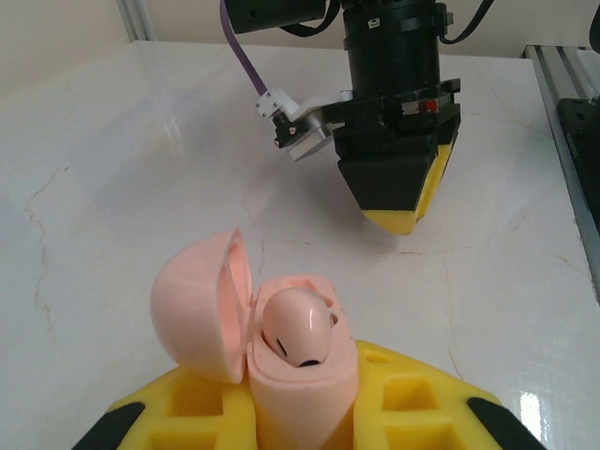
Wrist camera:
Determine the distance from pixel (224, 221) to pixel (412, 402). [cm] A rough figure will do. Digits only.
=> 26
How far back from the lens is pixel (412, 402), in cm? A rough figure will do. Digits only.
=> 7
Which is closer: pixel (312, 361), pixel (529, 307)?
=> pixel (312, 361)
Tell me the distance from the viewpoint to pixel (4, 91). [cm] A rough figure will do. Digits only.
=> 55
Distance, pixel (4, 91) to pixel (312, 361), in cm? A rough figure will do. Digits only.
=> 70
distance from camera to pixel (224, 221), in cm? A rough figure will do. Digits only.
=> 31
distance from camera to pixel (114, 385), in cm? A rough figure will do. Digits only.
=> 21
